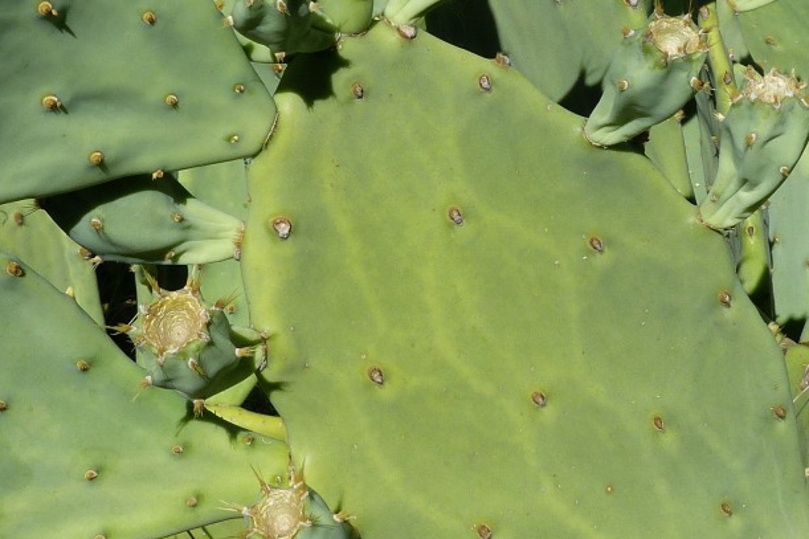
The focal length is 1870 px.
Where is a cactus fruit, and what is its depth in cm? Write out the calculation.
Position in the image: (756, 146)
Edge pixels: (718, 228), (788, 74)
Span in pixels = √((788 - 718)² + (228 - 74)²) = 169 px
True span ≈ 6.1 cm
Distance from the camera = focal length × true span / span in pixels = 1870 × 6.1 / 169 = 67.5 cm
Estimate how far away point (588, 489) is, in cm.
70.9
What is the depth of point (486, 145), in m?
0.698
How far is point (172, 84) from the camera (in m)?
0.706
